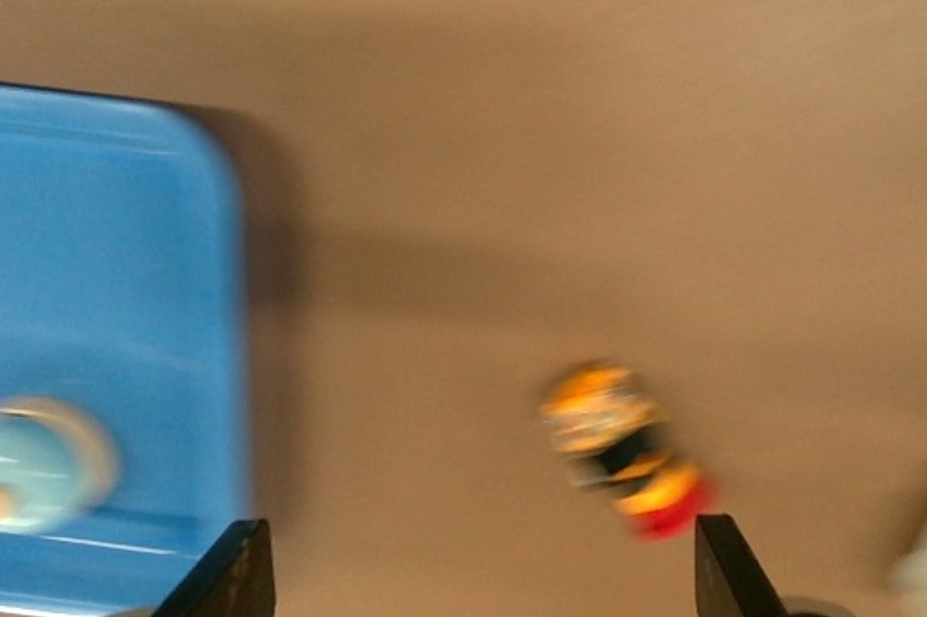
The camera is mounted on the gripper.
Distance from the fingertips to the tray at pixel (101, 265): 254 millimeters.
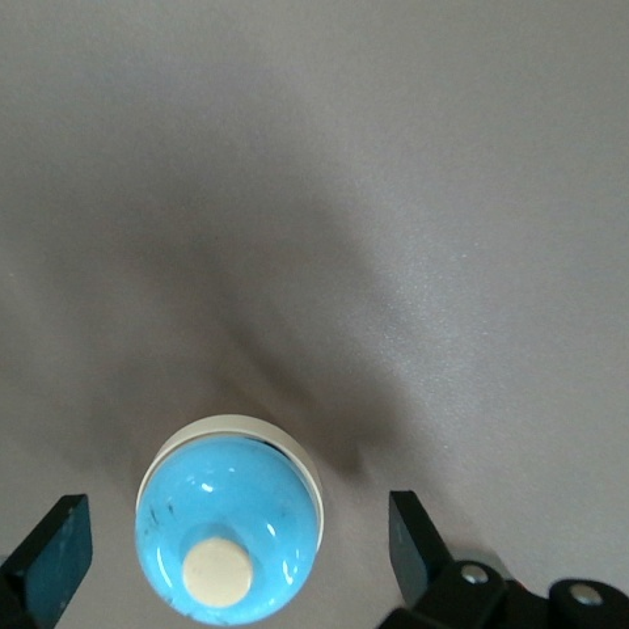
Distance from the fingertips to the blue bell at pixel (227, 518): 22 millimeters.
